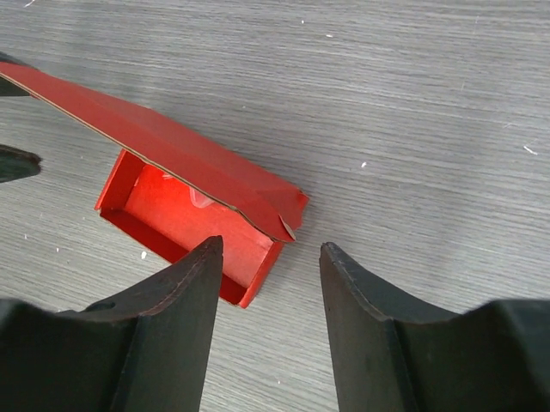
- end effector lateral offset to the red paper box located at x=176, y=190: left 71 millimetres
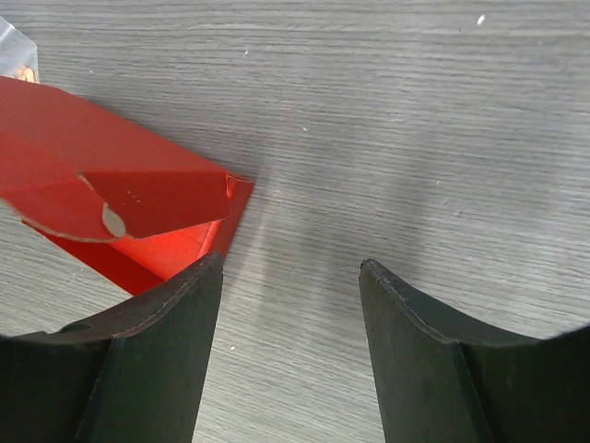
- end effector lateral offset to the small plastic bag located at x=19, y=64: left 184 millimetres
